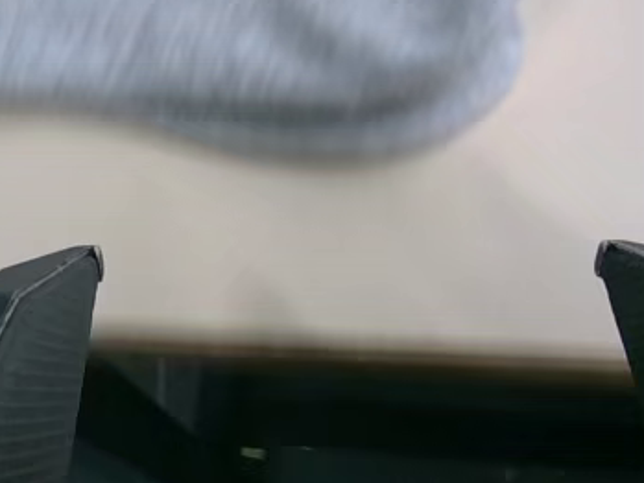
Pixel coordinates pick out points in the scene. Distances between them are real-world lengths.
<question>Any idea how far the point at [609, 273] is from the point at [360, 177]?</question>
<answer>0.084 m</answer>
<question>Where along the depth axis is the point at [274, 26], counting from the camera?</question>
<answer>0.187 m</answer>
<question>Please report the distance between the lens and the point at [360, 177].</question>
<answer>0.181 m</answer>
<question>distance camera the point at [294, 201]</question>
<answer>0.180 m</answer>
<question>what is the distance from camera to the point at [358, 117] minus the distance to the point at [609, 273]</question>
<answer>0.073 m</answer>
